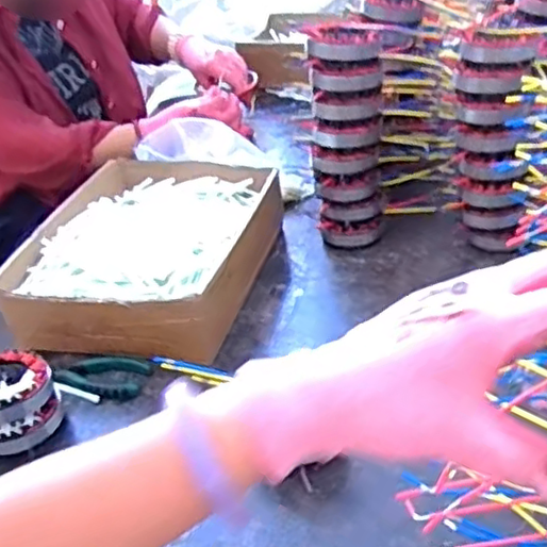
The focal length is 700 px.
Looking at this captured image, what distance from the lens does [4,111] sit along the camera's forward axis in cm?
114.2

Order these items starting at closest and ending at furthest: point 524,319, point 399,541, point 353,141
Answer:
point 524,319 → point 399,541 → point 353,141

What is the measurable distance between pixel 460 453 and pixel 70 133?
38.65 inches

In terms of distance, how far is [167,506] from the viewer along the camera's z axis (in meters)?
0.296

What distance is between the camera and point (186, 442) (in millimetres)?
281

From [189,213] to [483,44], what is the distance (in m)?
0.401

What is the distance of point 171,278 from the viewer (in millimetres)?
771

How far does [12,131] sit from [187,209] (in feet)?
1.297

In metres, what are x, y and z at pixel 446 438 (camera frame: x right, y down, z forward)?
(0.069, 0.066, 0.268)

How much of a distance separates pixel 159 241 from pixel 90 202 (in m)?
0.143

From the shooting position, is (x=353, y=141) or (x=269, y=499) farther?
(x=353, y=141)

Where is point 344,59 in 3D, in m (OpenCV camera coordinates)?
(0.084, -0.241, 0.823)

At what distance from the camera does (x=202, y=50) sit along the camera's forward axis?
4.262 ft

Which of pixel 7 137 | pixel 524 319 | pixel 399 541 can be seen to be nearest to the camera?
pixel 524 319

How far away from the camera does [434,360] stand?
0.883ft

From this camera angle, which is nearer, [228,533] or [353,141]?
[228,533]

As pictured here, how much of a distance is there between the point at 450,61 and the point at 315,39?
6.22 inches

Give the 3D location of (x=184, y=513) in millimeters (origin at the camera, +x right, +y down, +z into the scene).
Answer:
(-38, 104, 298)

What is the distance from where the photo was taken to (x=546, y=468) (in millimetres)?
263

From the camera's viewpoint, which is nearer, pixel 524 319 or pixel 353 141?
pixel 524 319

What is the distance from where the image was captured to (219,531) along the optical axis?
1.854 ft

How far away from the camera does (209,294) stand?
74.5 cm

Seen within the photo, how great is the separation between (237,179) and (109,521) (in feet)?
2.373
